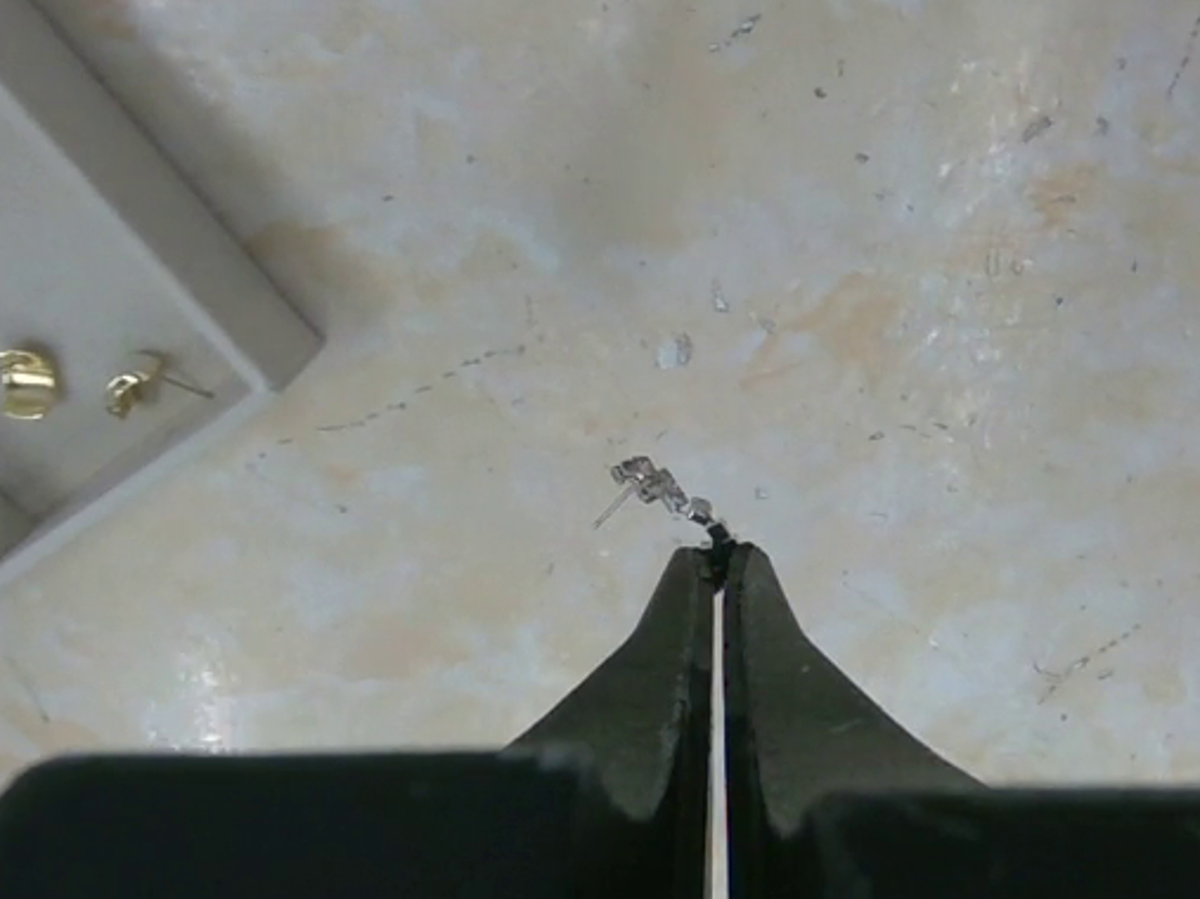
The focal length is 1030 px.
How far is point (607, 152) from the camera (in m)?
0.200
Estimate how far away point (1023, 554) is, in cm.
24.2
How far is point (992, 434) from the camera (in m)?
0.228
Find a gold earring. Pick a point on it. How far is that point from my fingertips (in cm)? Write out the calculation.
Where the fingertips would meet: pixel (722, 578), depth ~ 14.9 cm
Gold earring: pixel (31, 386), depth ~ 20.8 cm
Ahead = object depth - fingertip depth = 20.8 - 14.9 = 5.9 cm
Right of the fingertips ~ -14.2 cm
Down from the fingertips ~ -3.1 cm
Straight-line distance = sqrt(ahead**2 + right**2 + down**2) = sqrt(5.9**2 + (-14.2)**2 + (-3.1)**2) = 15.7 cm
